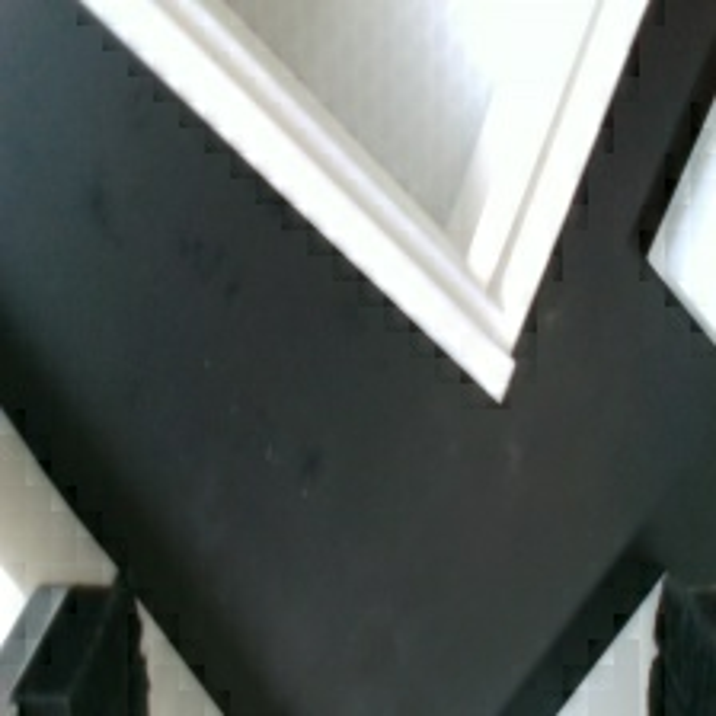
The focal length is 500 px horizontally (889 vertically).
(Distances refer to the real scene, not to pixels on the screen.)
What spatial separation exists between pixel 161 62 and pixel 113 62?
6.6cm

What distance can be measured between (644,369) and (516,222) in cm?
10.1

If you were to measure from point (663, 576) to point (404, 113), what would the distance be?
0.153 m

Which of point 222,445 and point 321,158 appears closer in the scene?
point 321,158

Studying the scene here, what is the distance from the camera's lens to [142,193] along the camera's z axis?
0.514 feet

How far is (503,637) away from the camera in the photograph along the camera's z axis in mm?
204

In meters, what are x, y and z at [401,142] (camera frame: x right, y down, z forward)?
(0.012, -0.038, 0.162)

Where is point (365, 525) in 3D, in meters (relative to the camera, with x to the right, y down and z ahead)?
(0.001, 0.036, 0.188)

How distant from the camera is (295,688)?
197 mm

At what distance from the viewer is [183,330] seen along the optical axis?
0.545ft

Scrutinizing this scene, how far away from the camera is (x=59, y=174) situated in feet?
0.501

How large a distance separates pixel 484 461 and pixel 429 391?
0.089 ft

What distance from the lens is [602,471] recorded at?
19.5 cm

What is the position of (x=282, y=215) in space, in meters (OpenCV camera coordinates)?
(-0.026, -0.025, 0.163)

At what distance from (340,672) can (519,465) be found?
83 mm

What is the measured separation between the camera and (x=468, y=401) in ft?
0.601

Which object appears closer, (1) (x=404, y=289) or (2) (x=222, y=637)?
(1) (x=404, y=289)

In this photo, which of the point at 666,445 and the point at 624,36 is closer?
the point at 624,36

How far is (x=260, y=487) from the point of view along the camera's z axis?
180 millimetres

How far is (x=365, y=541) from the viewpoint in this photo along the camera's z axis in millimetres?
189

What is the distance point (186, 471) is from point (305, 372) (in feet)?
0.149
